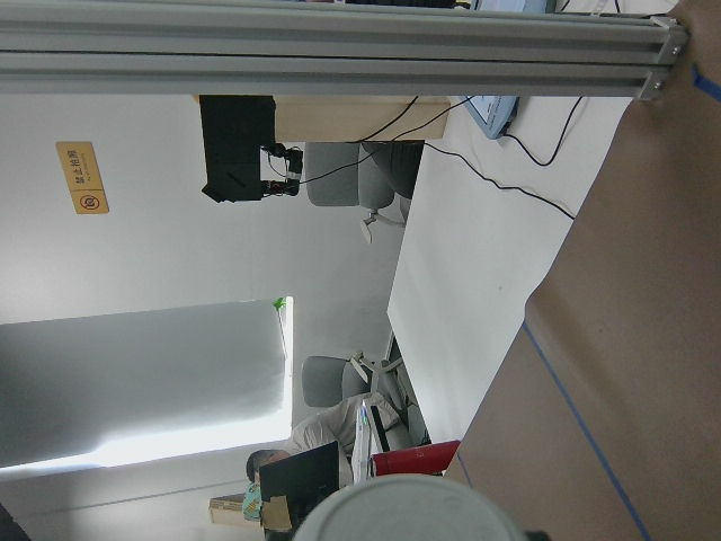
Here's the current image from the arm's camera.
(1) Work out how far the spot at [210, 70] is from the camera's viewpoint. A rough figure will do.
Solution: 15 in.
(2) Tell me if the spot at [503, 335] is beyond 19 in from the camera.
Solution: Yes.
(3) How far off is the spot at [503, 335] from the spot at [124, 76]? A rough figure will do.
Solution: 33 in.
